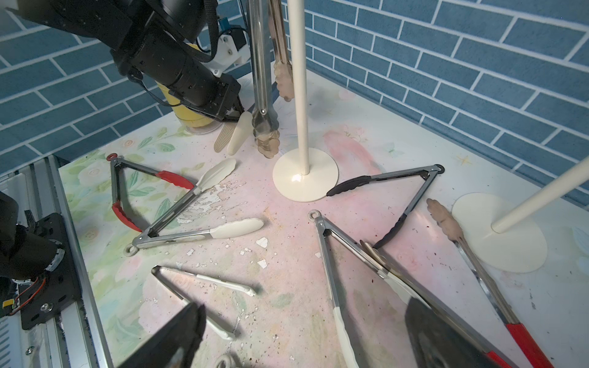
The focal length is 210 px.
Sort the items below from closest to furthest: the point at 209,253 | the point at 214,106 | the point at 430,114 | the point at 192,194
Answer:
the point at 214,106 → the point at 209,253 → the point at 192,194 → the point at 430,114

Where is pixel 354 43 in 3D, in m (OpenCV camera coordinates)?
(0.157, -0.378, 0.569)

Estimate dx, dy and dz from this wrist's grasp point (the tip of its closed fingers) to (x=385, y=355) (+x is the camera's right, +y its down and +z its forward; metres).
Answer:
(0.116, 0.155, 0.181)

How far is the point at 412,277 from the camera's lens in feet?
1.081

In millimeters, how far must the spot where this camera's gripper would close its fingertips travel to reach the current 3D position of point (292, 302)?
246

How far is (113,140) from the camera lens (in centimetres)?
59.3

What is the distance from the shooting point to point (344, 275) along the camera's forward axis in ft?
1.099

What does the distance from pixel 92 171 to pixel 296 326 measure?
56.5 centimetres

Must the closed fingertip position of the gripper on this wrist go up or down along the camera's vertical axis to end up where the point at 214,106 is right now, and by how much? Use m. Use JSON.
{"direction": "up", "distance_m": 0.174}

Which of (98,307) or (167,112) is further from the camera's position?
(167,112)

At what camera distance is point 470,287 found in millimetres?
318

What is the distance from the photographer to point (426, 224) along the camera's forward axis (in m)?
0.379

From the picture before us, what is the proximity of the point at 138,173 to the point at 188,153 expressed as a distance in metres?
0.116

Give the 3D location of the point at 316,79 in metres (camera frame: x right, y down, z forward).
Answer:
(0.062, -0.334, 0.669)

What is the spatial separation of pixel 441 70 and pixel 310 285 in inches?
19.85

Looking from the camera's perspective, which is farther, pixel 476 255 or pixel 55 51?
pixel 55 51

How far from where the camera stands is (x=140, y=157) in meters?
0.506

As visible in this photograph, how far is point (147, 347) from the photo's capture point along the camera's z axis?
0.223 ft

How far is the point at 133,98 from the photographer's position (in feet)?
1.881

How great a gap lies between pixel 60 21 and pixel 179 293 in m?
0.325

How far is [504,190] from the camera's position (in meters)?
0.411

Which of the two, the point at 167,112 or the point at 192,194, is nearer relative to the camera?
the point at 192,194

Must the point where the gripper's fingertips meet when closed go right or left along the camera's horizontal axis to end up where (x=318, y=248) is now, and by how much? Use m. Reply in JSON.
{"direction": "right", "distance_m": 0.036}

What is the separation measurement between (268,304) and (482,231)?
385 mm

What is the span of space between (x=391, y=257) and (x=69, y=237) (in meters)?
0.596

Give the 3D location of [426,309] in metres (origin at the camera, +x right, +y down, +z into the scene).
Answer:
(0.051, 0.044, 0.083)

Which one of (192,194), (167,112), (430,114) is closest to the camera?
(192,194)
